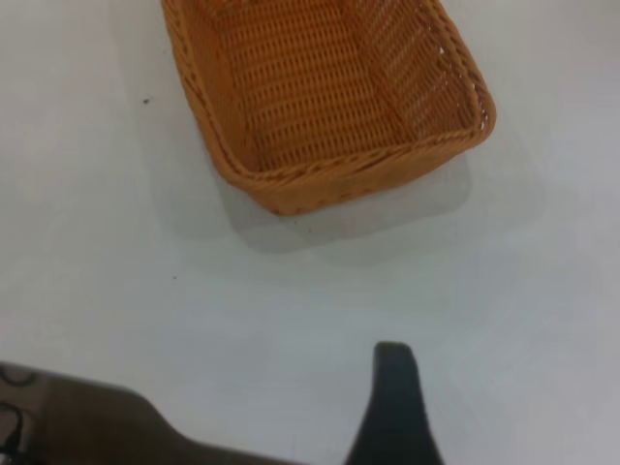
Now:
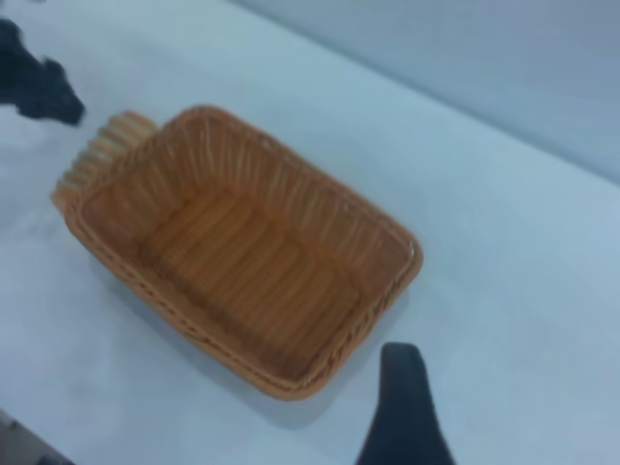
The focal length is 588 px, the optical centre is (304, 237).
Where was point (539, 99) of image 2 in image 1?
out of view
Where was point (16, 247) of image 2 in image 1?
out of view
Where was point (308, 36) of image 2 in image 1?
out of view
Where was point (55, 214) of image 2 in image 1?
out of view
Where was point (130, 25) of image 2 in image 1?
out of view
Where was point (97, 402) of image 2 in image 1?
out of view
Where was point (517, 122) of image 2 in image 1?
out of view
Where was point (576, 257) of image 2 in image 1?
out of view
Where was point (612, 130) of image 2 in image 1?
out of view
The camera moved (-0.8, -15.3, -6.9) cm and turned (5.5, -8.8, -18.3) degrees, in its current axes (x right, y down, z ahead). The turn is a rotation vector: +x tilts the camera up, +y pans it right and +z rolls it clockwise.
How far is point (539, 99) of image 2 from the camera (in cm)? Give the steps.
In image 1: out of view, so can't triangulate
Estimated depth ≈ 70.2 cm
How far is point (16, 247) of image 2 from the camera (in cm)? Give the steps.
In image 1: out of view, so can't triangulate
Estimated depth ≈ 63.3 cm
